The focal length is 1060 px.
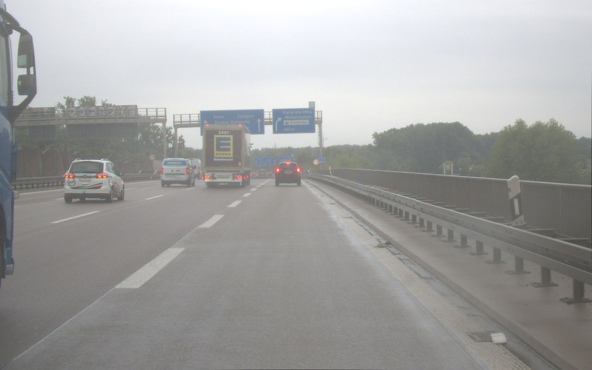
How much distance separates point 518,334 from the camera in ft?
29.6

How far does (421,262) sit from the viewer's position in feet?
50.9

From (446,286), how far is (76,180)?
2726cm

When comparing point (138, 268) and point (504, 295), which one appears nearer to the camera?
point (504, 295)

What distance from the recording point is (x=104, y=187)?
1510 inches

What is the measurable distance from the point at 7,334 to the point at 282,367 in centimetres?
294

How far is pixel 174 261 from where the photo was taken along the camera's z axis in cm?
1647

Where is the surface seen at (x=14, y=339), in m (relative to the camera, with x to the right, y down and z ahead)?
(-2.46, 1.38, 9.31)

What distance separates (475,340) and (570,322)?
89cm

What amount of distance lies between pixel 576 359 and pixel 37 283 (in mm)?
7827

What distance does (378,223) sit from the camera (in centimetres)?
2474

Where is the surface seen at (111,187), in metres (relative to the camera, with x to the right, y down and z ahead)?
(-6.66, 0.21, 38.47)

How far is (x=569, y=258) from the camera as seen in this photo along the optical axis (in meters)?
9.44

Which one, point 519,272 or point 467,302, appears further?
point 519,272

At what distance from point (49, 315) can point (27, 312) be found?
320mm

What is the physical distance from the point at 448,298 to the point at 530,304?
0.97 metres

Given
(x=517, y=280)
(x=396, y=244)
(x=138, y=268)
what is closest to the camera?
(x=517, y=280)

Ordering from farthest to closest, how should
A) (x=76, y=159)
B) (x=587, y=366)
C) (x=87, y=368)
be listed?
(x=76, y=159)
(x=87, y=368)
(x=587, y=366)

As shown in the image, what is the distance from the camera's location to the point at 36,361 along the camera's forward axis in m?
8.25

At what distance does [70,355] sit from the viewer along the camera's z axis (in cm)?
851

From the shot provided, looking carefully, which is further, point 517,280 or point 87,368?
point 517,280

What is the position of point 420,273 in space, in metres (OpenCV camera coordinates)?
(1.73, 1.26, 14.49)

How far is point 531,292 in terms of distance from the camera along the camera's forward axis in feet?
37.8
